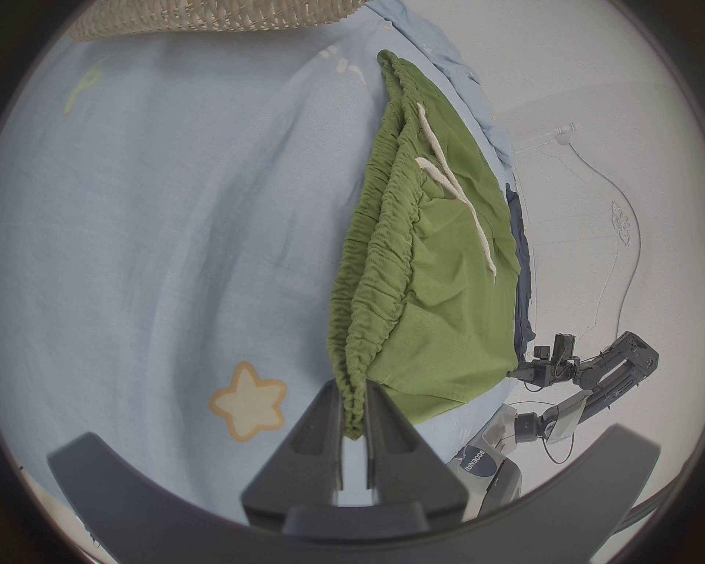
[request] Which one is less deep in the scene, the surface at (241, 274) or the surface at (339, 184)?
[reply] The surface at (241, 274).
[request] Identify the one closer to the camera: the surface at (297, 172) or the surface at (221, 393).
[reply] The surface at (221, 393).
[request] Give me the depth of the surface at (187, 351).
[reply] 0.058 m.
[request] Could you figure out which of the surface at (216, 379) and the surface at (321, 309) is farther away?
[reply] The surface at (321, 309).
